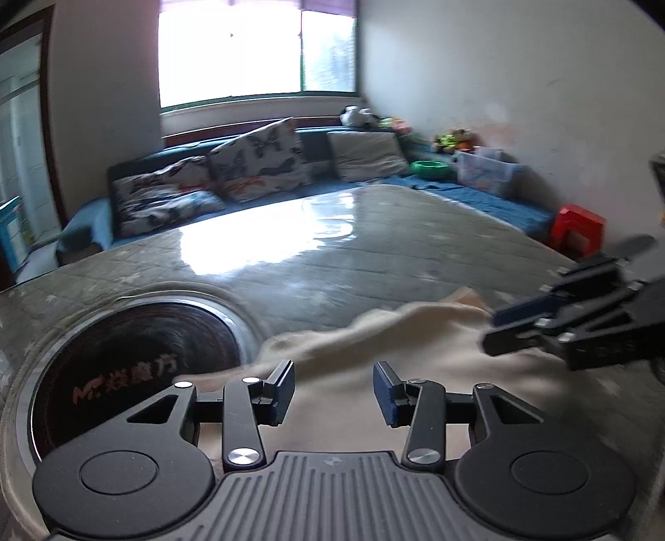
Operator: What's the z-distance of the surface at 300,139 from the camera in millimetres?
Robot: About 1979 millimetres
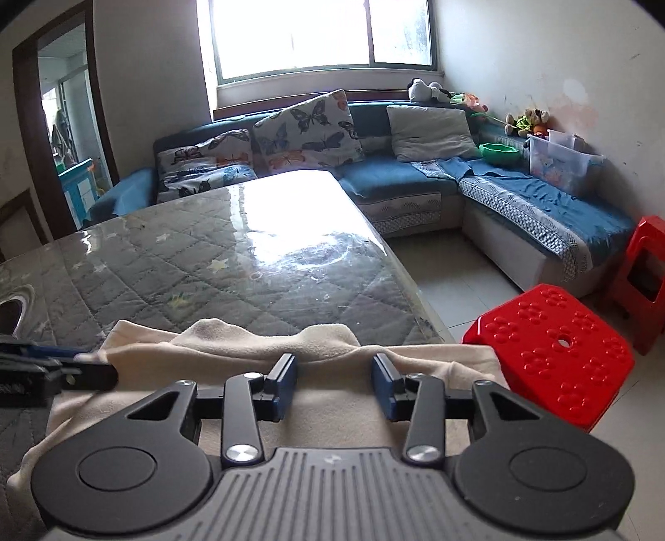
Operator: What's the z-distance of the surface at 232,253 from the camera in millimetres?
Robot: About 314 millimetres
